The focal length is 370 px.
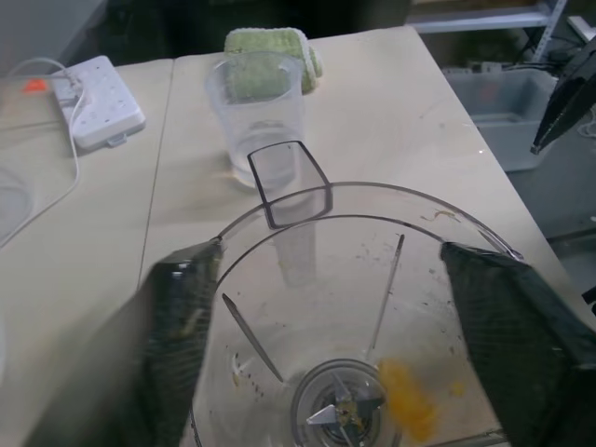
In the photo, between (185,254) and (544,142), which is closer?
(185,254)

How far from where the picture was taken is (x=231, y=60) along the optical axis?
0.37 metres

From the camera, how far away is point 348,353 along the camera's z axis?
0.828ft

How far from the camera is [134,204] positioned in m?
0.40

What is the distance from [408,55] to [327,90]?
0.15m

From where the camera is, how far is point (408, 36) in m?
0.57

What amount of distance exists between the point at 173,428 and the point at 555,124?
179 mm

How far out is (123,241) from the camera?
0.37 meters

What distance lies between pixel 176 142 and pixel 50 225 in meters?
0.17

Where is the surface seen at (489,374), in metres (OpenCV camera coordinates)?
(0.042, 0.032, 0.077)

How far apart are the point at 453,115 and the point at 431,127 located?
3.9cm

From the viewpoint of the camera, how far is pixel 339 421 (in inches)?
9.30

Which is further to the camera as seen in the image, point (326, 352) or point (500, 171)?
point (500, 171)

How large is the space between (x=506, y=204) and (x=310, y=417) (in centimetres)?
27.7

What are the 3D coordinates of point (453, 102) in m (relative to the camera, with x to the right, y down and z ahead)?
(0.205, -0.156, 0.466)

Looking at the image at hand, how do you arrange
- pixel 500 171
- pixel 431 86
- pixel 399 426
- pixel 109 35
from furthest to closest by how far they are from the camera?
1. pixel 109 35
2. pixel 431 86
3. pixel 500 171
4. pixel 399 426

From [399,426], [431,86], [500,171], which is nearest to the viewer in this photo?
[399,426]

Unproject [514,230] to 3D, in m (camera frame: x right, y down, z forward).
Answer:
(0.207, 0.005, 0.342)

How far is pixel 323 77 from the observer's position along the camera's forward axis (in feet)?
1.67

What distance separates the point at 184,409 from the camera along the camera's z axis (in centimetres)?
7.0

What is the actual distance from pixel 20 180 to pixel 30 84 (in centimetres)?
20.7

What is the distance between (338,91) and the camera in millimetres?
489

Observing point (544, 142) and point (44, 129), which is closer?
point (544, 142)
